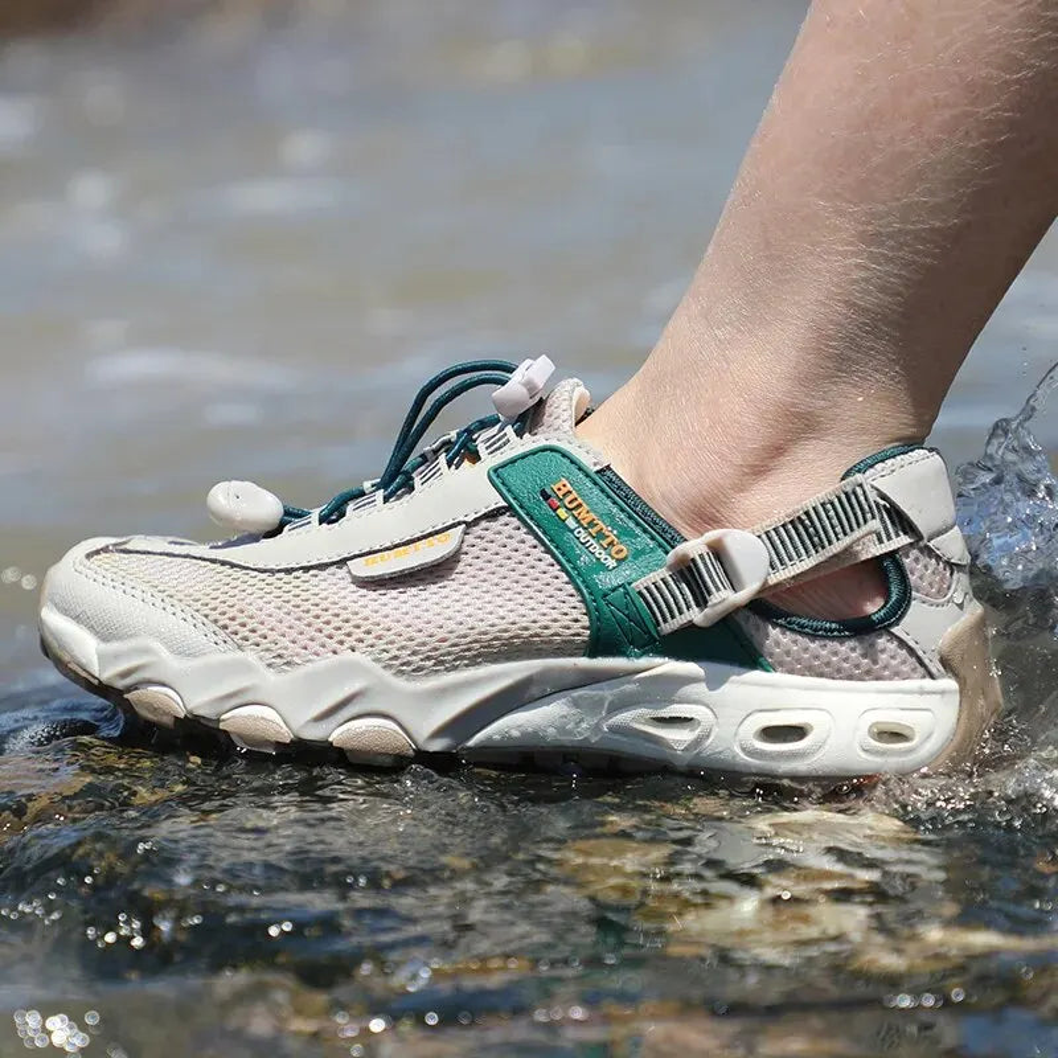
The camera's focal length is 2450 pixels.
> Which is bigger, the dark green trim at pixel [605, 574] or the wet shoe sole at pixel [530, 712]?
wet shoe sole
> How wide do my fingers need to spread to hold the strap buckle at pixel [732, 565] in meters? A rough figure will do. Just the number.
0.03
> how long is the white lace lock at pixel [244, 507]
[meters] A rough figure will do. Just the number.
0.02
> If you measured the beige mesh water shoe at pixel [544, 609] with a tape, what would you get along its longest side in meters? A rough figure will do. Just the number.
0.26
